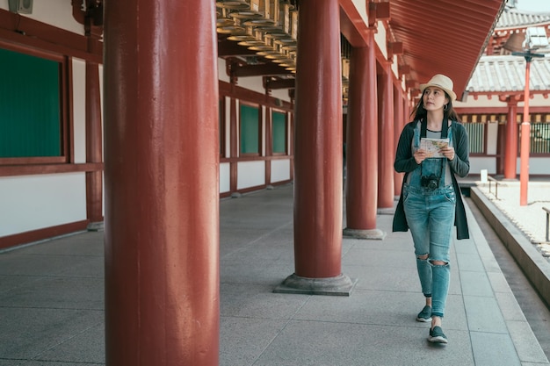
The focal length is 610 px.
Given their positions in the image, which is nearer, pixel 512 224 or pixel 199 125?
pixel 199 125

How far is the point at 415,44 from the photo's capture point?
12.7 meters

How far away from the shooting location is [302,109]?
5453 mm

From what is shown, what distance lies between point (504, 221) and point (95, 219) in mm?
7572

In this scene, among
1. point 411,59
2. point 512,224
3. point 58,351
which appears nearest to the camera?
point 58,351

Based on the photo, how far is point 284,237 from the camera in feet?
28.5

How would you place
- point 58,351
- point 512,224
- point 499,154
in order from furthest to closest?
point 499,154 > point 512,224 > point 58,351

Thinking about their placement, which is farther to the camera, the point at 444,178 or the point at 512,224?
the point at 512,224

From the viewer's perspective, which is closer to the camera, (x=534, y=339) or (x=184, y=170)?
(x=184, y=170)

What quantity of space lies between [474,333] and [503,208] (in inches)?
455

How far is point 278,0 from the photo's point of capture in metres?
7.18

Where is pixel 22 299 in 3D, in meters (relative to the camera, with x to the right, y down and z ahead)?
(-2.07, 0.96, 5.04)

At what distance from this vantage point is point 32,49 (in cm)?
788

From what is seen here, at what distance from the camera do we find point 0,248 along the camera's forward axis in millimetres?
7297

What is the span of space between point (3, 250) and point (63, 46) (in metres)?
2.84

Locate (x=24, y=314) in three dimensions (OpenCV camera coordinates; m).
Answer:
(-1.87, 0.98, 4.59)

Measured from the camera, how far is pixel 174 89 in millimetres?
2545

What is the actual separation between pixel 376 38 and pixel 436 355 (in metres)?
6.79

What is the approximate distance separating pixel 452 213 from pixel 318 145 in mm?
1637

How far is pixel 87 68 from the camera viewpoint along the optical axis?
8.88 metres

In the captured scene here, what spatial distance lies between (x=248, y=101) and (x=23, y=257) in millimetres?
10171

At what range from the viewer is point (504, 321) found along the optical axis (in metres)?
4.49

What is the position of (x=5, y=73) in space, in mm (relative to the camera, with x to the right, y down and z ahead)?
(-3273, -1335, 7461)
